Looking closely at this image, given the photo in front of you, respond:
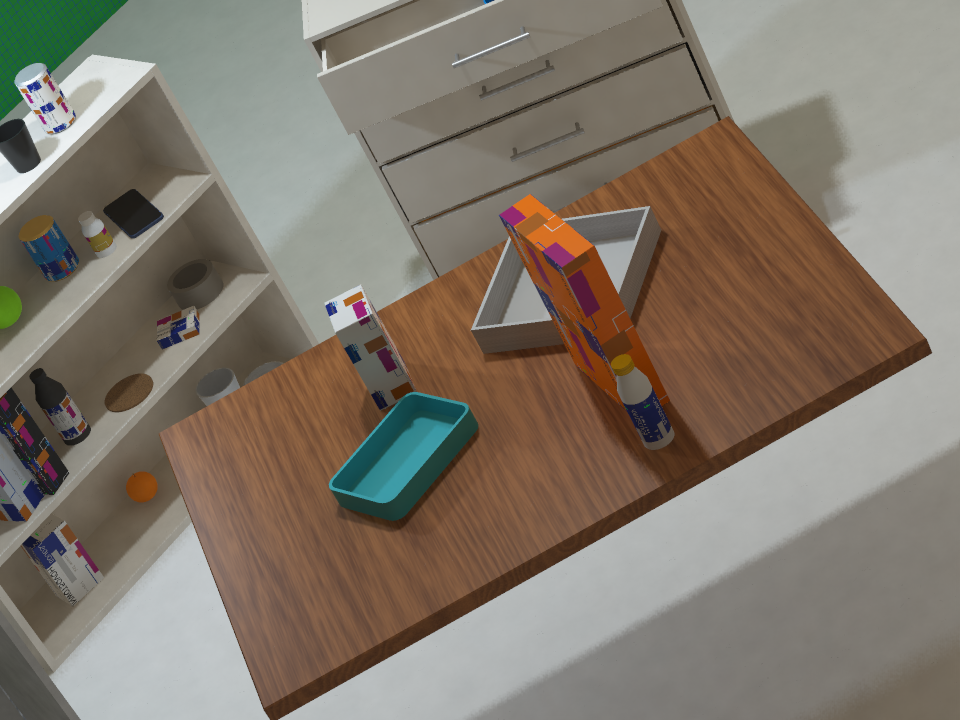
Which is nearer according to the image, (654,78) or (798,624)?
(798,624)

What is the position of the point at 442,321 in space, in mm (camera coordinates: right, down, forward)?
(-59, -60, 4199)

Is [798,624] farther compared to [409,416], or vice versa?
[798,624]

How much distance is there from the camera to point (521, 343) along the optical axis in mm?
4052

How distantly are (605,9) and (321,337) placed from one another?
1.118 m

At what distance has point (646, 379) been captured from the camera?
370.5 centimetres

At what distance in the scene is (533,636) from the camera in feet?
15.148

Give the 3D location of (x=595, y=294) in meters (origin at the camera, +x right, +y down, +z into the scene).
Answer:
(0.159, -0.090, 3.690)

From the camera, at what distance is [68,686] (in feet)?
16.508

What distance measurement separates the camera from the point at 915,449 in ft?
15.032

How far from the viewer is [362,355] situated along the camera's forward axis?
4026mm

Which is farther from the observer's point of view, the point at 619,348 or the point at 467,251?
the point at 467,251

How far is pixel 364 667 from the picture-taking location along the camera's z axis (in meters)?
3.696

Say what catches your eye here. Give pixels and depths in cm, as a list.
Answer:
- box (370, 347): 402.2 cm
- bottle (642, 404): 370.6 cm

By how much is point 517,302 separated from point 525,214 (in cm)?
38.9

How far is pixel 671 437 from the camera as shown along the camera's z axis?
12.325ft

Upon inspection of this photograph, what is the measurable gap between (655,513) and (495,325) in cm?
80.7

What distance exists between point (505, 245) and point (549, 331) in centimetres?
23.3
